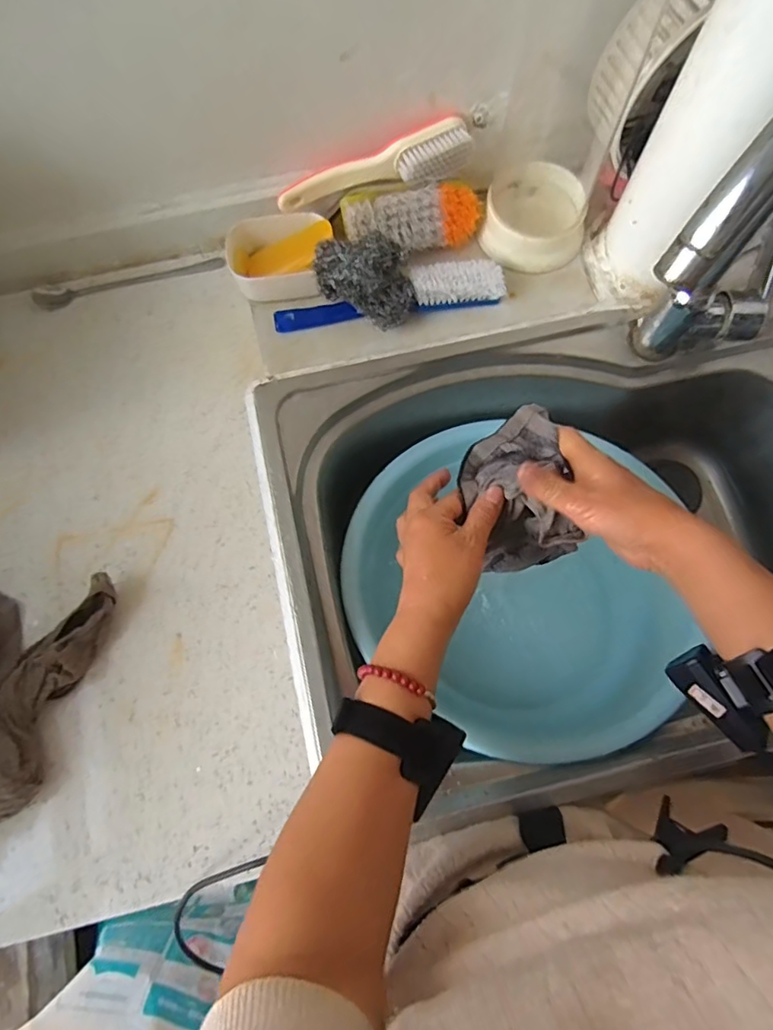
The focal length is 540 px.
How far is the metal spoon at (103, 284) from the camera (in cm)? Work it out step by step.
Edges: (32, 302), (225, 260)
Real span parallel to the image plane ≈ 20.9 cm
Apparent span = √((225 - 32)² + (302 - 260)²) = 198 px
Distance from the camera = focal length × real span / apparent span = 540 × 20.9 / 198 = 57.0 cm
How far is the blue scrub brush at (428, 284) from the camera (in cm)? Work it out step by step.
Edges: (274, 312), (503, 280)
Real span parallel to the image plane ≈ 23.3 cm
Apparent span = √((503 - 274)² + (312 - 280)²) = 231 px
Distance from the camera = focal length × real span / apparent span = 540 × 23.3 / 231 = 54.5 cm
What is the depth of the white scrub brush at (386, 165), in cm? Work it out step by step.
Edges: (280, 211), (469, 129)
Real span parallel to the image plane ≈ 20.0 cm
Apparent span = √((469 - 280)² + (211 - 129)²) = 206 px
Distance from the camera = focal length × real span / apparent span = 540 × 20.0 / 206 = 52.4 cm
